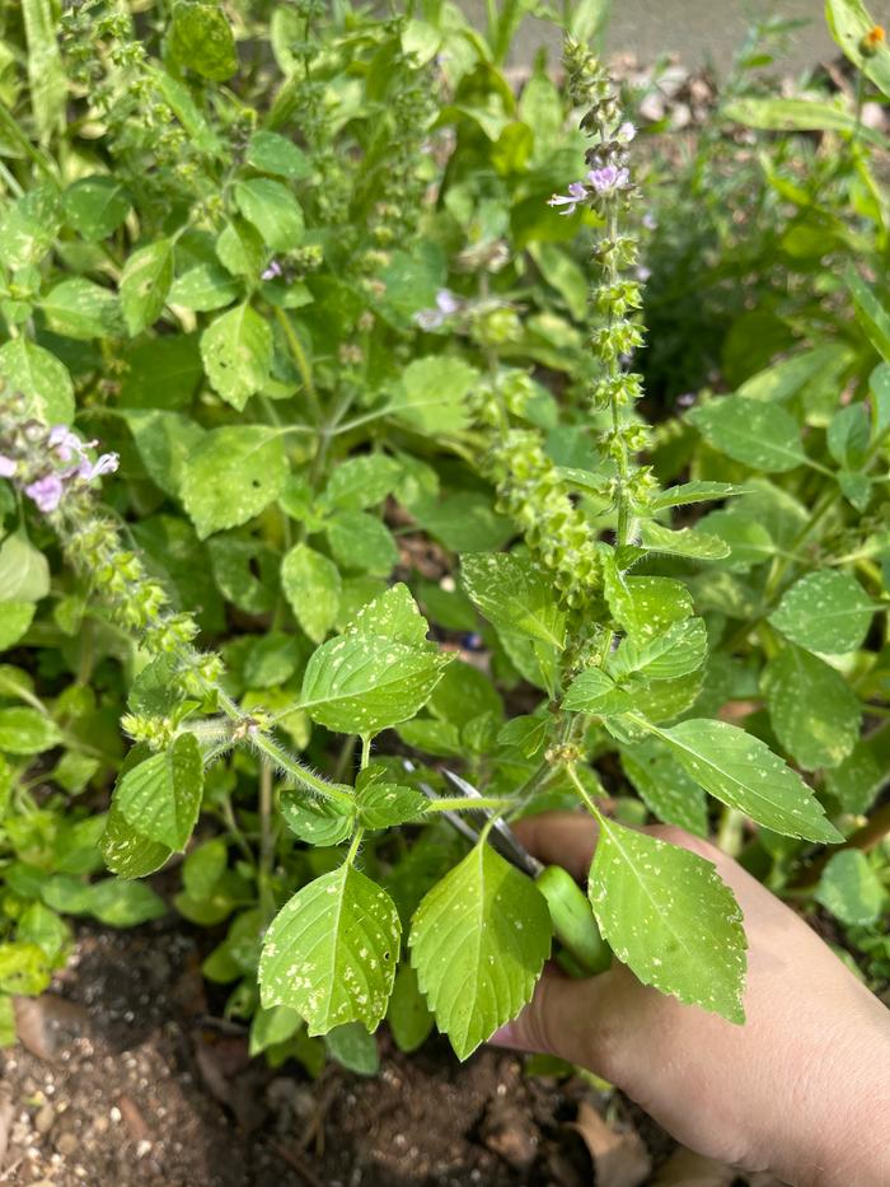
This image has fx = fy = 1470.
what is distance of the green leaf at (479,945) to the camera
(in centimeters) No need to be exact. 36 cm
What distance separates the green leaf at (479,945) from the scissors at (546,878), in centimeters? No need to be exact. 4 cm
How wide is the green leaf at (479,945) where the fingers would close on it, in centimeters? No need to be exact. 3 cm
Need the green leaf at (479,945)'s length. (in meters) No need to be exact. 0.05 m
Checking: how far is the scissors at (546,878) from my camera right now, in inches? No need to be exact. 15 in
